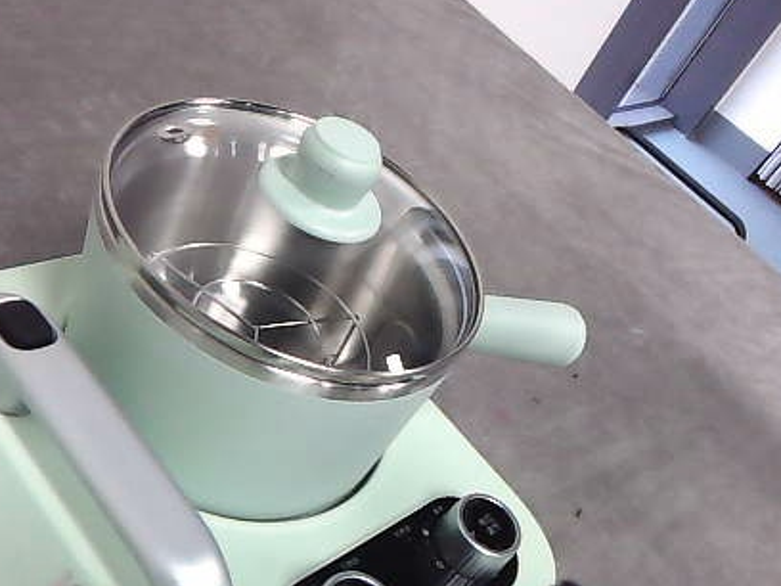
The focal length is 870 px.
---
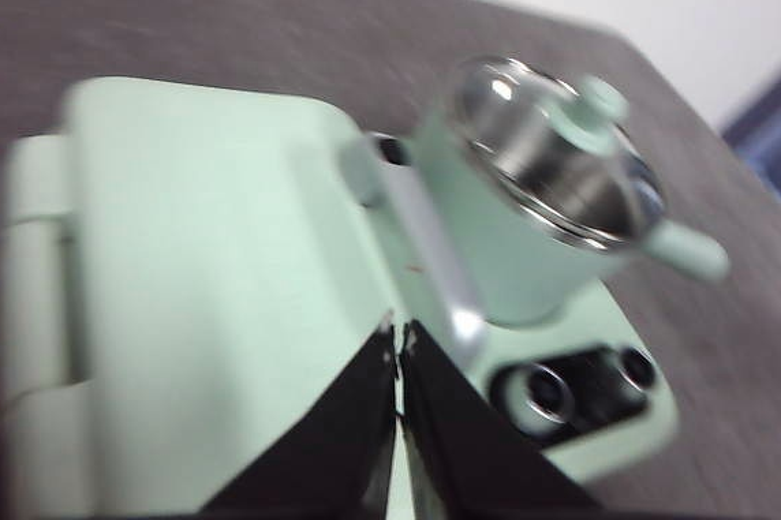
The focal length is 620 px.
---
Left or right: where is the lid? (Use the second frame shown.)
right
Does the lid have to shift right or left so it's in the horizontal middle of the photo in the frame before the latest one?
right
